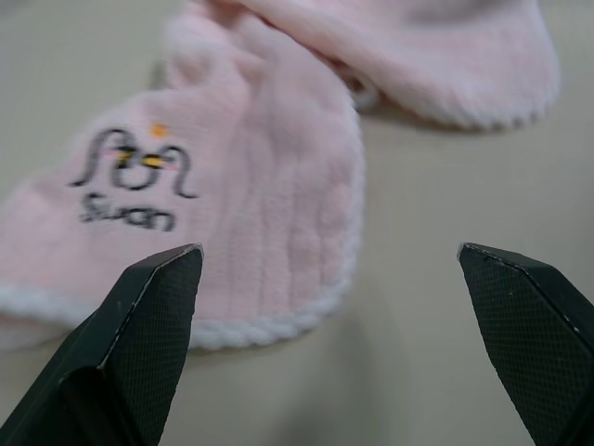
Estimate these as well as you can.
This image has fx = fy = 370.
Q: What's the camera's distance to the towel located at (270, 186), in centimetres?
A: 16.5 centimetres
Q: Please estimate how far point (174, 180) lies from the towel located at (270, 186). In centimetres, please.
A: 4.1 centimetres
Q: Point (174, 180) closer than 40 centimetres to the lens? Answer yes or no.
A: Yes
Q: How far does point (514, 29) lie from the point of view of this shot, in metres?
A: 0.213 metres
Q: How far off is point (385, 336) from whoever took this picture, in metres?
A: 0.128 metres
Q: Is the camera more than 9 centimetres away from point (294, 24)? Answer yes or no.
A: Yes
